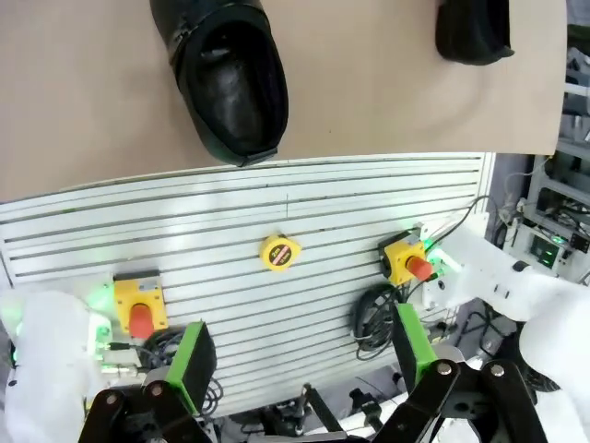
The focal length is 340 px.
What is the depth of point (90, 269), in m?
0.454
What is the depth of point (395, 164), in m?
0.596
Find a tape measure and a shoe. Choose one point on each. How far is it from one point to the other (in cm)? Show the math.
Tape measure: at (279, 251), depth ≈ 55.0 cm
Shoe: at (472, 27), depth ≈ 31.8 cm
Gap in the image plane ≈ 37.3 cm
Depth gap = 55.0 - 31.8 = 23.2 cm
Straight-line distance = sqrt(gap in the image plane^2 + depth gap^2) = sqrt(37.3^2 + 23.2^2) = 43.9 cm
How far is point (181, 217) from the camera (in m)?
0.487
